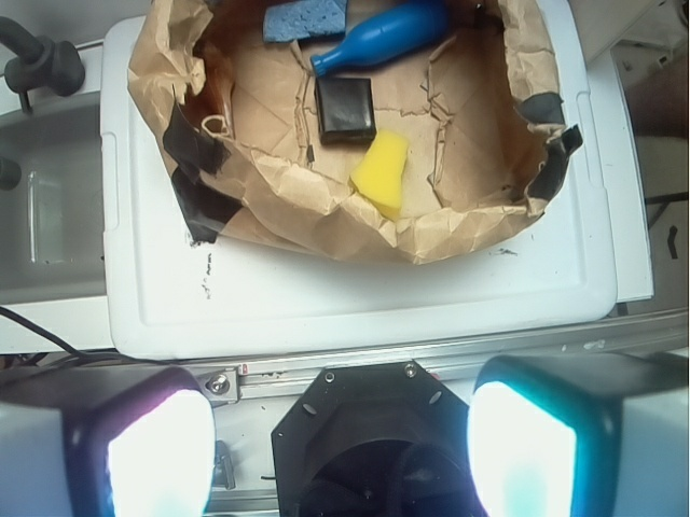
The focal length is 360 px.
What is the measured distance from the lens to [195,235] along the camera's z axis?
281 millimetres

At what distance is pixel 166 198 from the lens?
0.286m

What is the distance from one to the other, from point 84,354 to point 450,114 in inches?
14.33

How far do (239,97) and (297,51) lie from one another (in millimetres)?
60

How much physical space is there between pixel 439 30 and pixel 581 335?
0.909ft

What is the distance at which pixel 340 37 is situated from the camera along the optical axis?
28.1 centimetres

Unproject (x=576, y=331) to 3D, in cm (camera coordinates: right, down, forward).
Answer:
(20.8, 5.7, 28.6)

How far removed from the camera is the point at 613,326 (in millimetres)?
286

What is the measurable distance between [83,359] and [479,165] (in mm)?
365

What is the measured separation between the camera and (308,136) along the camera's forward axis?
28.2cm

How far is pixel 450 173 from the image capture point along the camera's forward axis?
278 millimetres

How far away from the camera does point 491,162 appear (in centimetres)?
27.1

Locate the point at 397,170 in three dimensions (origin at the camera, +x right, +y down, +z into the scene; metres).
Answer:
(0.051, -0.068, 0.260)

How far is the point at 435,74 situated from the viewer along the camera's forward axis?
282mm

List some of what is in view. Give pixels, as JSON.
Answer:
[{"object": "white plastic bench", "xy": [356, 291]}]
